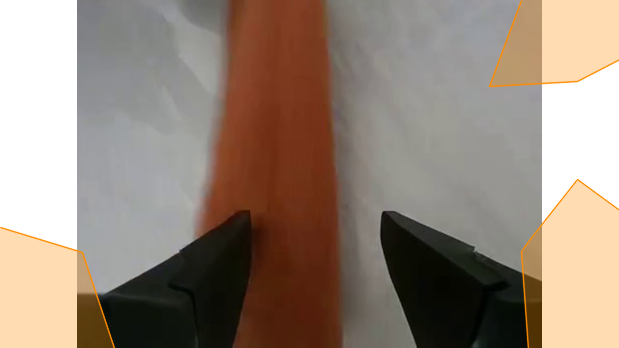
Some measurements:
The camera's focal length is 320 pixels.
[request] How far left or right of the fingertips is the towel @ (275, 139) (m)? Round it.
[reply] Left by 0.02 meters
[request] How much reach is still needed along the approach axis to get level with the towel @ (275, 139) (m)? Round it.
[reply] ~0.06 meters
